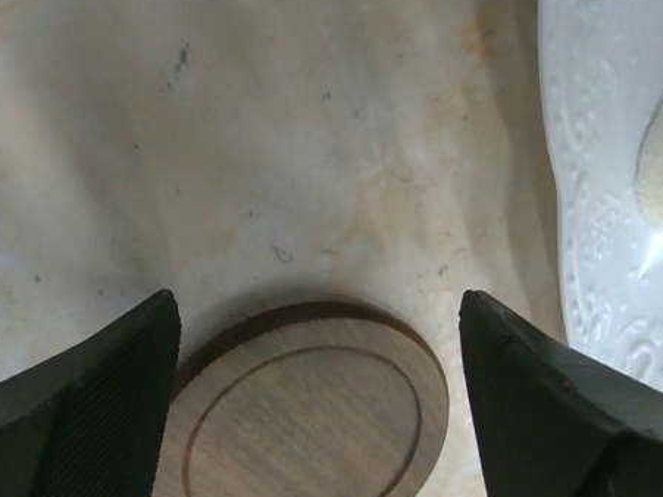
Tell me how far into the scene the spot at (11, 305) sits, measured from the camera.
14.0 cm or so.
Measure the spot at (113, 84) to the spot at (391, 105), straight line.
They're about 6.4 cm apart.
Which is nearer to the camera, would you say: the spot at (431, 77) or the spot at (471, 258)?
Looks like the spot at (431, 77).
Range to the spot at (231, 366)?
Its depth is about 16.0 cm.
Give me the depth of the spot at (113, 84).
Its depth is about 12.9 cm.
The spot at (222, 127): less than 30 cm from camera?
yes
